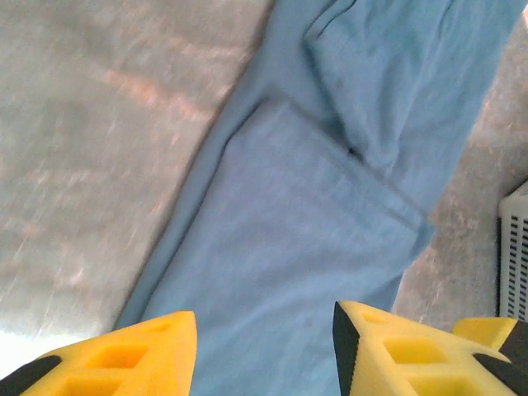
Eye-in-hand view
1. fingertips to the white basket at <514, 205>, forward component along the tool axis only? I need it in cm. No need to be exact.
28cm
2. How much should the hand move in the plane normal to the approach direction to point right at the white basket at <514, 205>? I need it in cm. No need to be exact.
30cm right / 10cm down
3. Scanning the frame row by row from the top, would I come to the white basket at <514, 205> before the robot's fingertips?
yes
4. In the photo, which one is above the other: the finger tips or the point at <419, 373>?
the finger tips
